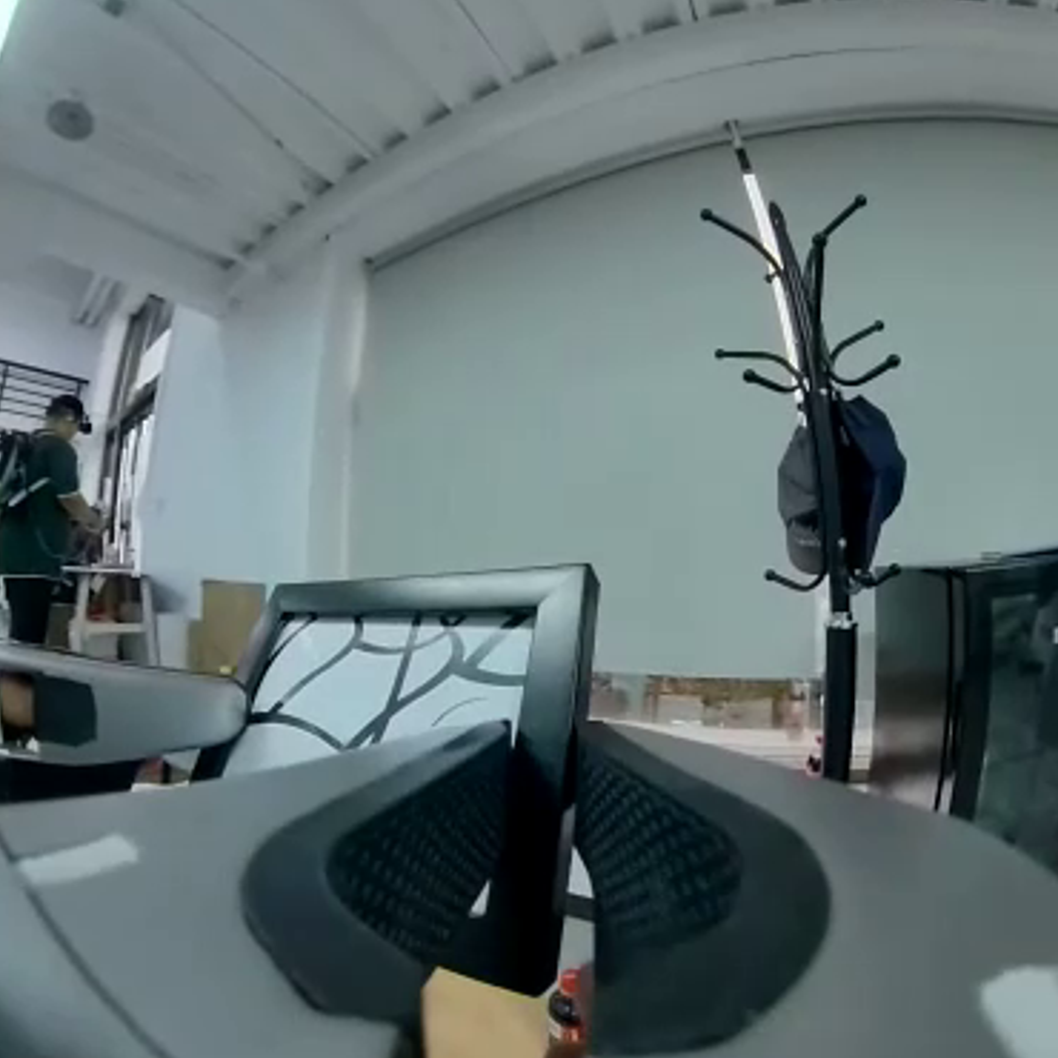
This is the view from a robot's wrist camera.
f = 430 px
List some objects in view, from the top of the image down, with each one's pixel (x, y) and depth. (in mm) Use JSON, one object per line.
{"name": "black coat rack", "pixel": [813, 381], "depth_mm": 606}
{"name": "cardboard box", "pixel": [230, 610], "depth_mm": 1696}

